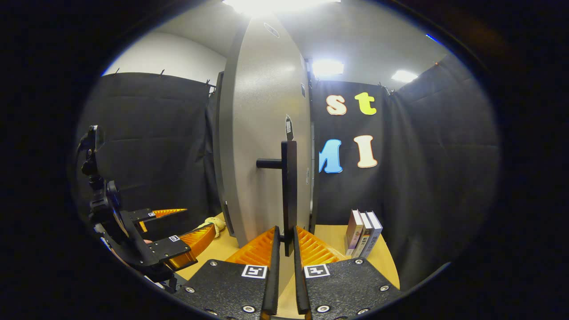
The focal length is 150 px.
**Estimate the true distance between the surface at [318, 247] and the surface at [322, 180]. Measure in cm. Roughly is fine. Just the number.**
96

**Estimate the true distance between the surface at [333, 154] and the surface at [238, 248]. Measure in cm. Roughly is fine. Just the number.**
93

**Estimate the true distance between the surface at [399, 125] and the surface at [327, 115]. Measure in cm. Roughly is fine. Just the number.**
61

**Give me the range from the camera to the surface at [375, 139]. Measure in cm. Roughly is fine. Just the number.**
95

**which one closer to camera, the surface at [322, 180] or the surface at [238, 248]?**
surface at [238, 248]

**Can you see whether the surface at [399, 125] or the surface at [318, 247] is farther from the camera?**
surface at [399, 125]

